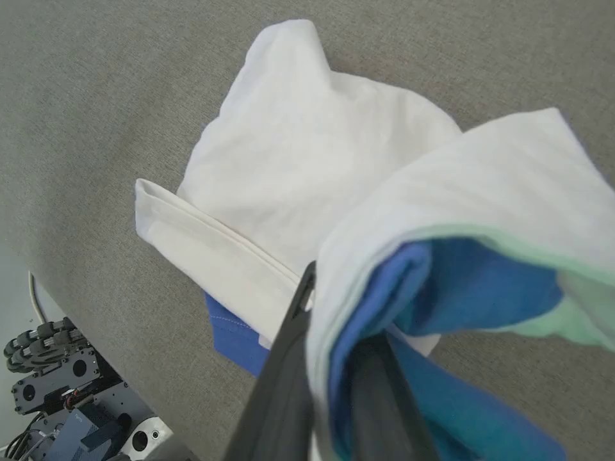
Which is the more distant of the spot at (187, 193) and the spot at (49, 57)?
the spot at (49, 57)

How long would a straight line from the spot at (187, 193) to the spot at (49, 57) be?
around 23.9 centimetres

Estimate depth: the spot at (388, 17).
around 22.8 centimetres

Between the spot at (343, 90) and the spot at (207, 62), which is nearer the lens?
the spot at (343, 90)

